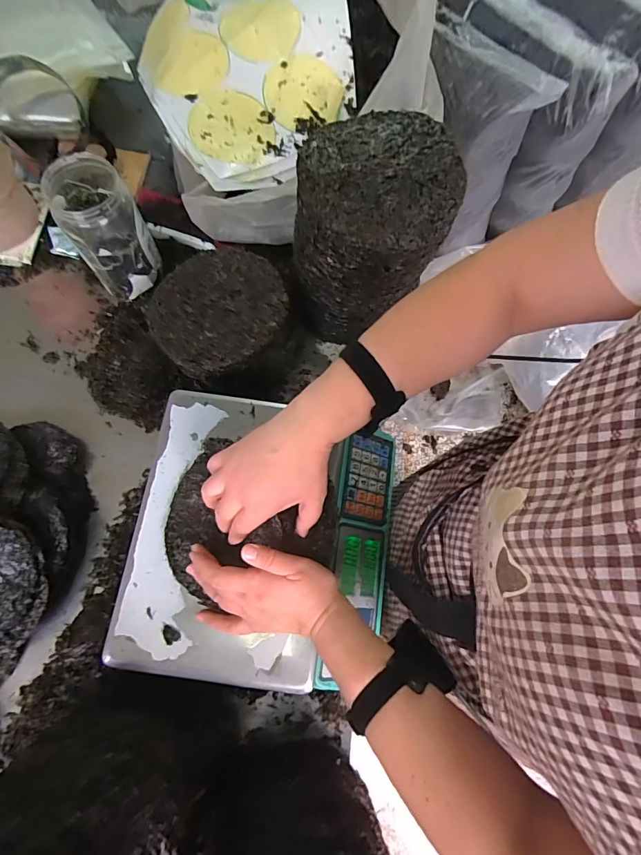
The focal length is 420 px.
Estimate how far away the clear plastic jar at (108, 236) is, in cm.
71.8
